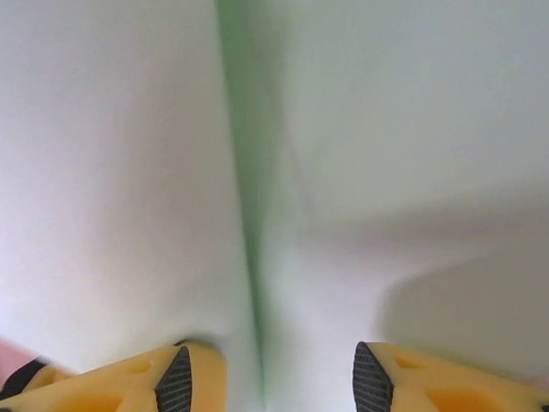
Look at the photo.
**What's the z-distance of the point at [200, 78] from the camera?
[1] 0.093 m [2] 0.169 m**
1

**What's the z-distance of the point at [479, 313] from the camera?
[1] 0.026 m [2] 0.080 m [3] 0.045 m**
2

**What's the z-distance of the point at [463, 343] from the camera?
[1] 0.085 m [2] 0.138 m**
1

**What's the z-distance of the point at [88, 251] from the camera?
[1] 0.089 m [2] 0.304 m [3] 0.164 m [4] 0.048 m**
1

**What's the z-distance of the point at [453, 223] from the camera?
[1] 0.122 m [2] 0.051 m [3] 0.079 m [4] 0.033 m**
3

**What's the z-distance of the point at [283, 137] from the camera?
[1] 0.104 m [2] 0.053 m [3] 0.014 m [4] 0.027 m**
1

